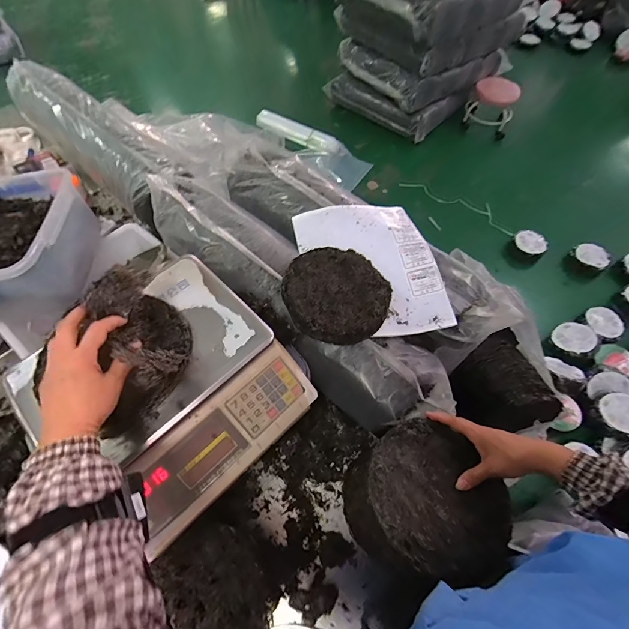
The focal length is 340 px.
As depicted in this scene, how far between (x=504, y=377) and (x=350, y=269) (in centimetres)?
48.9

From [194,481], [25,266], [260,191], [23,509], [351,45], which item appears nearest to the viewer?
[23,509]

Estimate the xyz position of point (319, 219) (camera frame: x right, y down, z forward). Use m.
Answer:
(0.010, -0.215, 0.765)

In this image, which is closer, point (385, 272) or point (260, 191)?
point (385, 272)

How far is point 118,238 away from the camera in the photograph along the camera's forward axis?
85.7 cm

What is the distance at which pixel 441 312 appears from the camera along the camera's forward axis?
26.21 inches

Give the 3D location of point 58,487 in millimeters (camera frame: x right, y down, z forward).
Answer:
(-214, 144, 282)

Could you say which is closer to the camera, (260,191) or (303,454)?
(303,454)

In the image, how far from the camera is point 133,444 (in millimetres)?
429

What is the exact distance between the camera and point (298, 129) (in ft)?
7.13

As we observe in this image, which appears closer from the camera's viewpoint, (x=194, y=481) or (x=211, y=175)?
(x=194, y=481)

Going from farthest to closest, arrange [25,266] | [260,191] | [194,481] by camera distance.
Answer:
[260,191] → [25,266] → [194,481]

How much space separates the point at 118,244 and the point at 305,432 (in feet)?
2.17

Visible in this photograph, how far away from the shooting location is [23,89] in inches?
40.82

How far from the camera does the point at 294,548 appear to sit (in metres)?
0.61

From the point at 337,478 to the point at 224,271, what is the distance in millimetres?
481

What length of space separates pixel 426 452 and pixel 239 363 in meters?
0.32

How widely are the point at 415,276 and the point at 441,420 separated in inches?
11.56

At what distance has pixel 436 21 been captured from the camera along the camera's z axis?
1590mm

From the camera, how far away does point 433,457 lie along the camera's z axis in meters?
0.52

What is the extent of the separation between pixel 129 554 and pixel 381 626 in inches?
19.57

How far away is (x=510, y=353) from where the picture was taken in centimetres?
87.9

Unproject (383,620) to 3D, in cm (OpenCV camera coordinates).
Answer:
(11.6, 51.3, 56.6)
